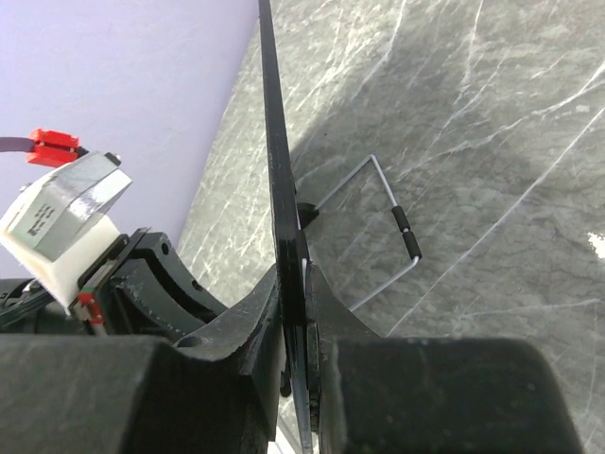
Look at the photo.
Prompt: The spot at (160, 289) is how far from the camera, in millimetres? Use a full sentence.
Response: Seen from the camera, the spot at (160, 289) lies at a depth of 208 millimetres.

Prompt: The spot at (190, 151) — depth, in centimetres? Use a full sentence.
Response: The camera is separated from the spot at (190, 151) by 83.2 centimetres.

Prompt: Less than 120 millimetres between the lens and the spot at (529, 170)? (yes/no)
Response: no

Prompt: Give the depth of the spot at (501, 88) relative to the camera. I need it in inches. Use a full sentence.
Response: From the viewpoint of this photo, the spot at (501, 88) is 12.3 inches away.

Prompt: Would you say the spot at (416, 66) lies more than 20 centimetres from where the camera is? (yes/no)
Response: yes

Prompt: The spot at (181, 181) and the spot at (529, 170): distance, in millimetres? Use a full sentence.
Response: The distance of the spot at (181, 181) from the spot at (529, 170) is about 728 millimetres.

